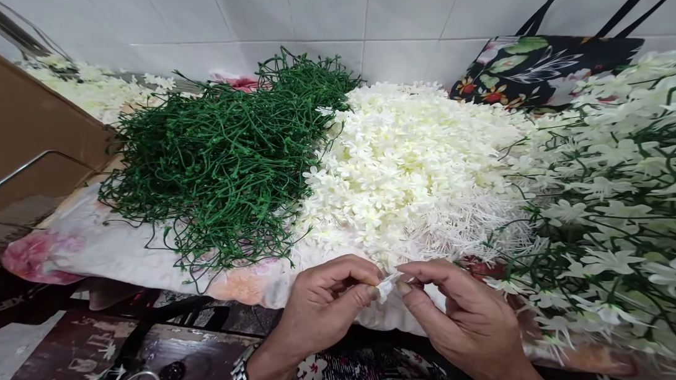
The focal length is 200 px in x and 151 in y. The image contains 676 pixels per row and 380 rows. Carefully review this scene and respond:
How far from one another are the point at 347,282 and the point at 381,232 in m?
0.095

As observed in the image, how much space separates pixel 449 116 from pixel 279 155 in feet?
0.826

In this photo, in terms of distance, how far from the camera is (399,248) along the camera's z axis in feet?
0.805

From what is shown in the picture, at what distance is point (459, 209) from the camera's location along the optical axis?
24.5 centimetres

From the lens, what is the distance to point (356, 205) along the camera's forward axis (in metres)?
0.256

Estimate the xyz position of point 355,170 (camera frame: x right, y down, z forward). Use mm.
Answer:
(22, -34, 263)

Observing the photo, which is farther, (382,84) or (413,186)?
(382,84)

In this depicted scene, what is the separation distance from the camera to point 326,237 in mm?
244

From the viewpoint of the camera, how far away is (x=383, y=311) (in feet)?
0.656

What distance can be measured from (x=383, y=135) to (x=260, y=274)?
0.911 feet

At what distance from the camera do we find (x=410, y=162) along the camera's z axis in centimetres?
26.3

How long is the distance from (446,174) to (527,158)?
0.416ft

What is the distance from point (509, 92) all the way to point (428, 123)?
24.8 centimetres

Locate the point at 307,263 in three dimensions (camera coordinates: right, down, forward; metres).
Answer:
(-0.037, 0.119, 0.233)

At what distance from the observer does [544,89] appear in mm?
368

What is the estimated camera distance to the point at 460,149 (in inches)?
11.71

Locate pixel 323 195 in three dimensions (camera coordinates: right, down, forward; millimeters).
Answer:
(-19, 10, 251)

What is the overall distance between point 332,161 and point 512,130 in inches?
14.54

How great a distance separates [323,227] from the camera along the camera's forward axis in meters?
0.253
